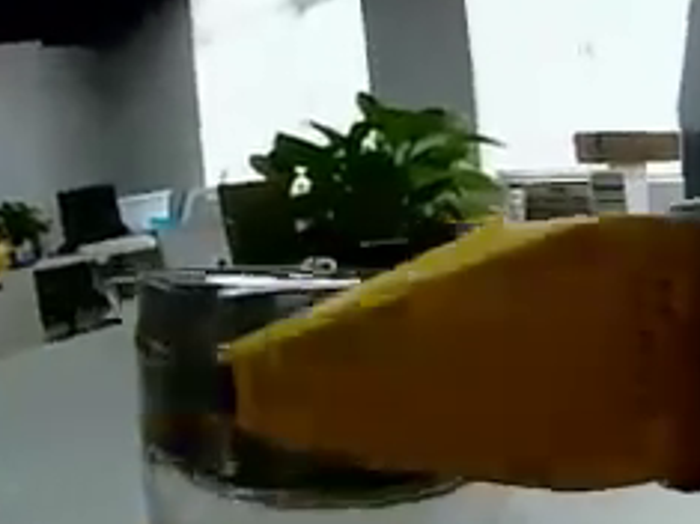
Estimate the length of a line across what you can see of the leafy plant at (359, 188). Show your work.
Actual size ≈ 31.8 cm
Edges: (293, 221), (475, 133)
Size in pixels = √((475 − 293)² + (221 − 133)²) = 202 px
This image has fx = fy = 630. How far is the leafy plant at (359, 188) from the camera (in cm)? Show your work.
Distance = focal length × actual size / size in pixels = 630 × 31.8 / 202 = 99.2 cm
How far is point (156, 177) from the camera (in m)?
4.862
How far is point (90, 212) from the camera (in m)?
3.256
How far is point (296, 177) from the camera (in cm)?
101.8
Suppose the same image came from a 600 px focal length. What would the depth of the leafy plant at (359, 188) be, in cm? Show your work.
Distance = focal length × actual size / size in pixels = 600 × 31.8 / 202 = 94.5 cm
